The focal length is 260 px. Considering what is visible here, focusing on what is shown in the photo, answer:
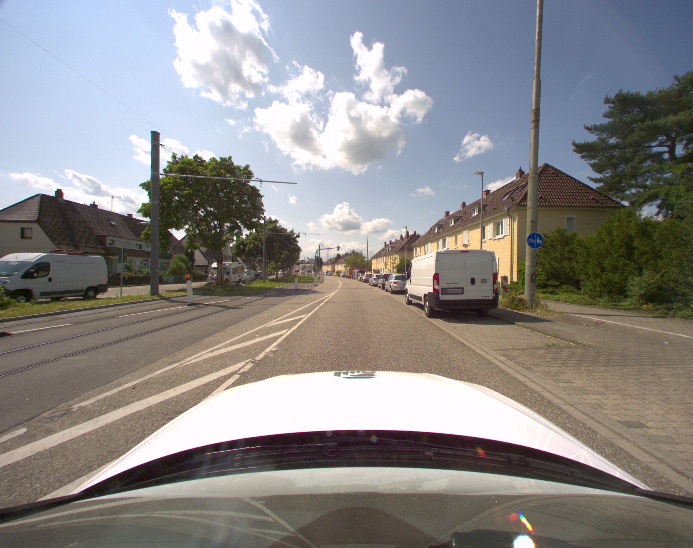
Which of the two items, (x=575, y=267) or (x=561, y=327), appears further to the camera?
(x=575, y=267)

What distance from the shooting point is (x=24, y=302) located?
10.2 metres

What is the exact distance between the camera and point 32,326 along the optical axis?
7439 mm

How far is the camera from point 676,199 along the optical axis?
1153 cm

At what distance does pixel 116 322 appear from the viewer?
8.16 meters

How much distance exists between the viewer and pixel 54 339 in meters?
6.04

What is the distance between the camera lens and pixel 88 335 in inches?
253

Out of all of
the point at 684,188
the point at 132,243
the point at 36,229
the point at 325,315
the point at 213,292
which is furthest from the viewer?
the point at 132,243

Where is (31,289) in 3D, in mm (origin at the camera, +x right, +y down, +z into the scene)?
(-14516, 765, 11756)

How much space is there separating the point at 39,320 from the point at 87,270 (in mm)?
7522

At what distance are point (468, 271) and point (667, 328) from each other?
15.0 ft

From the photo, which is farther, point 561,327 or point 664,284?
point 664,284

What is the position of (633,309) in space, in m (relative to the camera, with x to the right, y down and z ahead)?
(9.67, 1.26, 8.88)

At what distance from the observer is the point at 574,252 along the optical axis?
44.9ft

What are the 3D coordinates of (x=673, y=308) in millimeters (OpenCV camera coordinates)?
(10875, 1189, 8756)

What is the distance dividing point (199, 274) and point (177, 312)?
124 feet

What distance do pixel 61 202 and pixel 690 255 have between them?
49.1 m

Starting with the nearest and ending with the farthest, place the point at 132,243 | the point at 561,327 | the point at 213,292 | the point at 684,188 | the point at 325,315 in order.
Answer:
the point at 561,327 → the point at 325,315 → the point at 684,188 → the point at 213,292 → the point at 132,243

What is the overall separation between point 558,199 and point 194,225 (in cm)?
3149

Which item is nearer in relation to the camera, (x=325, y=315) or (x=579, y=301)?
(x=325, y=315)

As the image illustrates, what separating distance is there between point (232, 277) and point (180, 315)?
23.9m

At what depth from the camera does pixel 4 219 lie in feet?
81.1

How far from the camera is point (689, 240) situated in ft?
29.5
